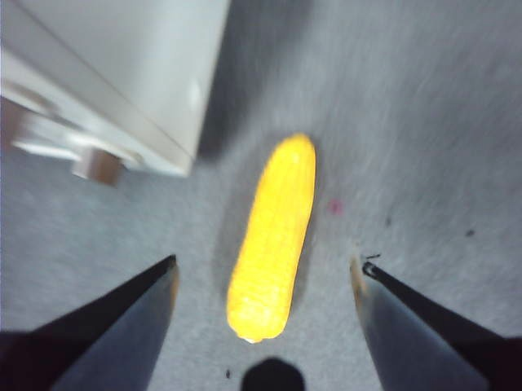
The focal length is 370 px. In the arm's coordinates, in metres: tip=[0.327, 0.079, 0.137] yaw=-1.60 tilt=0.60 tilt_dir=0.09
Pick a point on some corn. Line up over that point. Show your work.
Corn: pixel (272, 231)
Spot straight below the gripper: (277, 269)
Gap right in the image: about -0.003 m
Gap up in the image: about 0.023 m
Image right, in the arm's axes = (cos(yaw), sin(yaw)) = (cos(-1.60), sin(-1.60)) = (-0.029, -1.000)
Image up, in the arm's axes = (-sin(yaw), cos(yaw)) = (1.000, -0.029)
Move = gap right * image right + gap up * image up = -0.003 * (-0.029, -1.000) + 0.023 * (1.000, -0.029) = (0.023, 0.002) m
Goal = tip + move = (0.327, 0.079) + (0.023, 0.002) = (0.350, 0.081) m
Distance to move = sqrt(0.023^2 + 0.002^2) = 0.023 m
Lined up before moving (within 0.02 m)? 0.023 >= 0.02, so no
